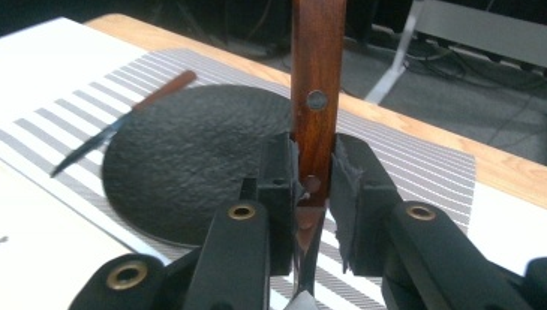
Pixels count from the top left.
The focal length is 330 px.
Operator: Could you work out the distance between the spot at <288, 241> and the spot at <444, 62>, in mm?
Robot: 2028
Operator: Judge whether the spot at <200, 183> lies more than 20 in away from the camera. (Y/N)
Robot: N.
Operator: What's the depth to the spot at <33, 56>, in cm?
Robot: 45.0
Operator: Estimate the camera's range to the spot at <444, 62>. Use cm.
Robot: 178.1
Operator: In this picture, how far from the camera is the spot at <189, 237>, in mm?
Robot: 243
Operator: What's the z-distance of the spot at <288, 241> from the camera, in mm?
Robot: 75
